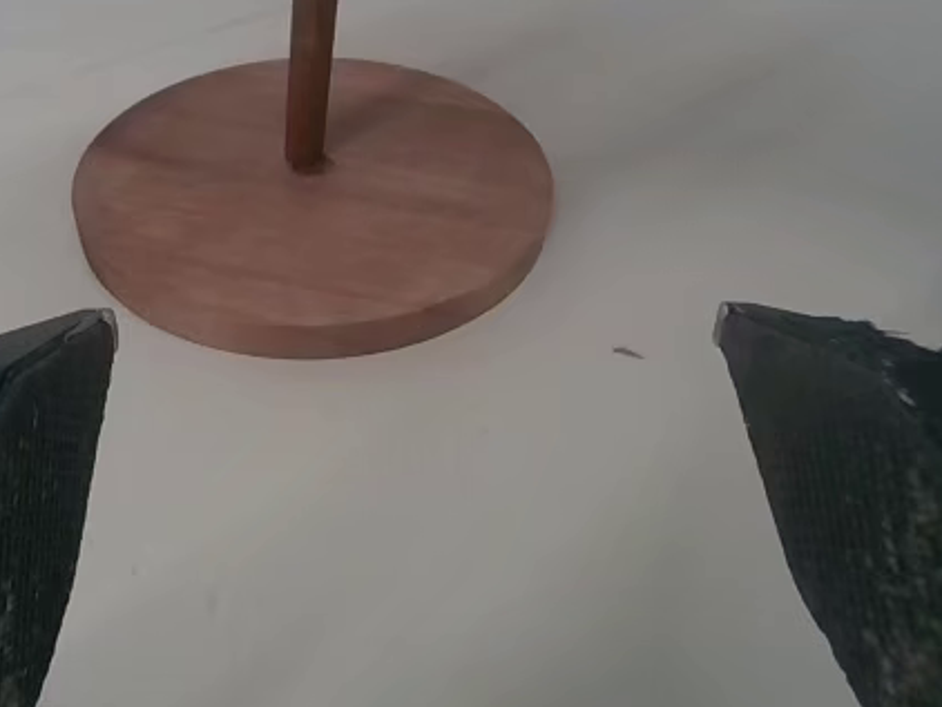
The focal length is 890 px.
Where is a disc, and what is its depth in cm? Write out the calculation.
Location: (244, 255)
Endpoints: (74, 209), (552, 209)
Apparent span = 552 - 74 = 478 px
Real span ≈ 12.8 cm
Distance = focal length · real span / apparent span = 890 · 12.8 / 478 = 23.8 cm
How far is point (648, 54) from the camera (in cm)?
33.3
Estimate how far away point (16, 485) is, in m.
0.07
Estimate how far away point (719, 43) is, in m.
0.34
